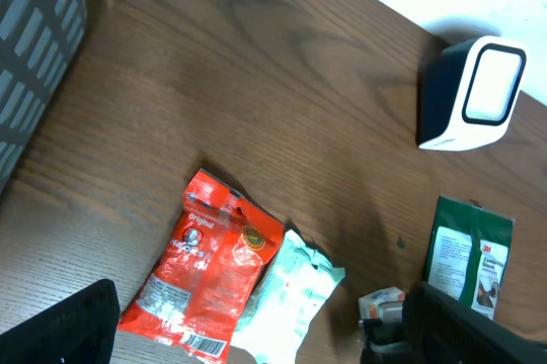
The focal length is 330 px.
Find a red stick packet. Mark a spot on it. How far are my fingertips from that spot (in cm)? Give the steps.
Where the fingertips would meet: pixel (255, 298), depth ~ 9.5 cm
Red stick packet: pixel (185, 309), depth ~ 29.7 cm
Ahead = object depth - fingertip depth = 29.7 - 9.5 = 20.2 cm
Right of the fingertips ~ -6.5 cm
Down from the fingertips ~ 8.2 cm
Straight-line distance = sqrt(ahead**2 + right**2 + down**2) = sqrt(20.2**2 + (-6.5)**2 + 8.2**2) = 22.7 cm
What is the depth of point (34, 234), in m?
0.29
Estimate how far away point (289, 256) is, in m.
0.34
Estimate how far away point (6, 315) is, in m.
0.28
